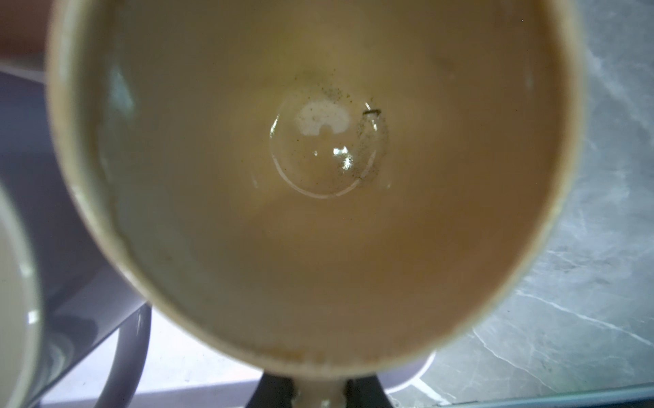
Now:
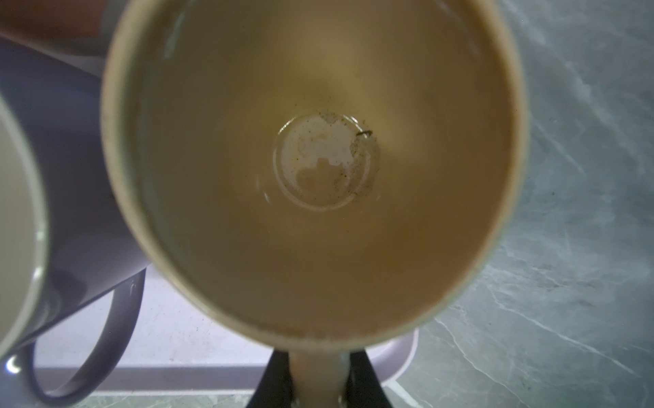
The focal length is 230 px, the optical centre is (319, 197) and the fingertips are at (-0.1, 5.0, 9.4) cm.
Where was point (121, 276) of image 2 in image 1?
[126, 312]
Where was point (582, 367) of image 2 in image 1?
[601, 343]
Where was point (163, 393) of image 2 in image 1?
out of view
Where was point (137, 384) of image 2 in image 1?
out of view
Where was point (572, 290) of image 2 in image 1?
[589, 269]
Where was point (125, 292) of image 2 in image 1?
[132, 324]
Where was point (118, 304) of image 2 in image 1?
[125, 336]
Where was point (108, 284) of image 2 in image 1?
[115, 321]
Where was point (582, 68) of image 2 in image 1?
[592, 41]
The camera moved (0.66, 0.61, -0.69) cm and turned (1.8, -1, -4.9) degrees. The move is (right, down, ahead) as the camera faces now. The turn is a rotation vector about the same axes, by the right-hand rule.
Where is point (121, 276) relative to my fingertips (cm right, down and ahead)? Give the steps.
In image 1: (126, 312)
Lens distortion: small, but non-square pixels can throw off triangulation
Depth by eye ≈ 8.3 cm
Right of the camera ≈ -7.2 cm
Down from the camera ≈ 2.7 cm
Offset = (right, down, depth) - fingertips = (-7.2, 2.7, 8.3) - (-0.1, 5.0, 9.4) = (-7.1, -2.3, -1.1) cm
If I closed now, would that point be between the fingertips? no
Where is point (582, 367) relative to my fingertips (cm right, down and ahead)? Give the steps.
In image 1: (601, 343)
Lens distortion: small
Corrected for the turn = (601, 343) rotated by (-1.8, 1, 4.9) degrees = (603, 382)
Shift in x = 603 - 582 = 21 px
Pixels from centre = 603 - 319 = 284 px
Depth = (focal length * move right - pixels from centre * move ahead) / shift = (230 * 0.66 - 284 * (-0.69)) / 21 = (151.8 - (-195.96)) / 21 = 347.76 / 21 = 16.6 cm
Right of the camera ≈ 19.1 cm
Down from the camera ≈ 11.5 cm
Offset = (right, down, depth) - fingertips = (19.1, 11.5, 16.6) - (-0.1, 5.0, 9.4) = (19.2, 6.5, 7.2) cm
If I closed now, would that point be between the fingertips? no
